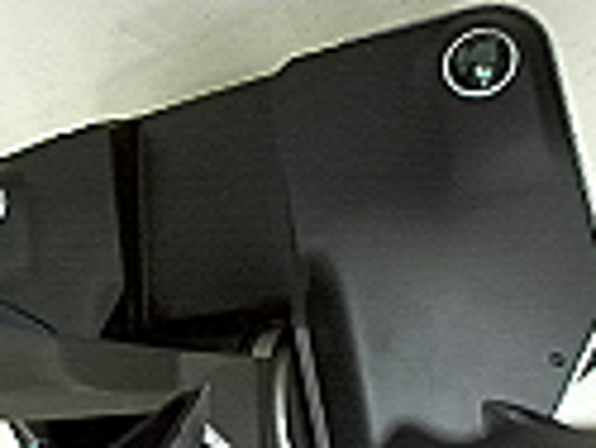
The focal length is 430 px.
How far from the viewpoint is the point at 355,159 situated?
36.4 cm

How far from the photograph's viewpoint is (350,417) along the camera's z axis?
0.348 m

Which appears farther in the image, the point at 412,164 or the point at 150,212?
the point at 150,212

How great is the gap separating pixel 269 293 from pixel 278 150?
13.9cm

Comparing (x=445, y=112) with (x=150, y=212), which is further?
(x=150, y=212)

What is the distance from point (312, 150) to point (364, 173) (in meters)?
0.050

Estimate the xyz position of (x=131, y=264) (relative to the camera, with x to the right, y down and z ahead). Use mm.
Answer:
(-176, 43, 449)

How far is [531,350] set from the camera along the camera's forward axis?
0.324 m

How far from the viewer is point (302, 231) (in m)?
0.370

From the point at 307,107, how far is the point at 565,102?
7.78 inches

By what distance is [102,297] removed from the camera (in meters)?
0.443

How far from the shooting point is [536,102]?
33.0cm

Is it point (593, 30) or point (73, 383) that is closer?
point (73, 383)

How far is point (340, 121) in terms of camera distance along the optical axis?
1.206 ft

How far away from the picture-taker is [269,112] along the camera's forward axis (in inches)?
17.10

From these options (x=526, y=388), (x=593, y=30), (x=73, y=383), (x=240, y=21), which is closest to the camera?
(x=73, y=383)

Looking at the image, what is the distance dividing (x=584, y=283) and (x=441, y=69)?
19.3cm

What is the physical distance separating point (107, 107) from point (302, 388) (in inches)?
25.18

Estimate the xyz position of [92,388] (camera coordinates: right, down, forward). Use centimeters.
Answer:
(-9.5, 7.6, 19.7)

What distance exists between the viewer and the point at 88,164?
461mm

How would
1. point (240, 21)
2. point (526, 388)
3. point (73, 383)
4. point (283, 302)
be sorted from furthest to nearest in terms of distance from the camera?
1. point (240, 21)
2. point (283, 302)
3. point (526, 388)
4. point (73, 383)

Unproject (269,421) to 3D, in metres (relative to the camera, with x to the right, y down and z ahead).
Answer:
(-0.020, 0.135, 0.292)

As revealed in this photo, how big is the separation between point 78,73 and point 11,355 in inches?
28.54
